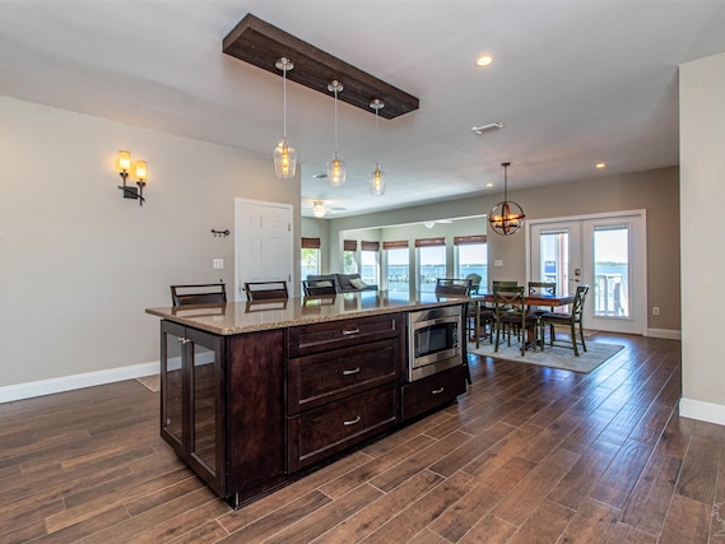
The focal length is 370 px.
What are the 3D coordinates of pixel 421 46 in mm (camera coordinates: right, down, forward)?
(404, -1542, 2499)

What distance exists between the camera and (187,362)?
2010 mm

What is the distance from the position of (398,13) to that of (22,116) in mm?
3532

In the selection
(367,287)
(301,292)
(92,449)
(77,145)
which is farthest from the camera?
(367,287)

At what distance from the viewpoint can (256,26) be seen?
7.25ft

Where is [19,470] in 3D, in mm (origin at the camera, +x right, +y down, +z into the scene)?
(-1946, 1131, 2160)

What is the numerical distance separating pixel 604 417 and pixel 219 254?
171 inches

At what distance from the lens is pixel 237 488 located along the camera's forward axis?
1.74 metres

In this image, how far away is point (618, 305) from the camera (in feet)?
20.5

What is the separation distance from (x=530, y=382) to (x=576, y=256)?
3.99 meters

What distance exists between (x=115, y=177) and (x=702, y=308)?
542 centimetres

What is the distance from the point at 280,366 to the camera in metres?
1.89

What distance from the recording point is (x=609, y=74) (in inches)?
113

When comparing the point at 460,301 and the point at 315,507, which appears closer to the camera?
the point at 315,507

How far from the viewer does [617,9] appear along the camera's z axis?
2119 millimetres

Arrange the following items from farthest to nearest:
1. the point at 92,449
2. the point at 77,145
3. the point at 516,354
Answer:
1. the point at 516,354
2. the point at 77,145
3. the point at 92,449

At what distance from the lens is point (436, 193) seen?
763 centimetres

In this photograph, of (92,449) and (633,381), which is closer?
(92,449)

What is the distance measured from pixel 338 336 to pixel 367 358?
11.4 inches

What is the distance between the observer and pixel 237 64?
277 cm

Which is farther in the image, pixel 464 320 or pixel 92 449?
pixel 464 320

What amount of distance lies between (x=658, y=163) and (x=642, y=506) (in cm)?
568

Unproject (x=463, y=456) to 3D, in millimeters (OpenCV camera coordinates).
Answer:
(610, 1113, 2195)
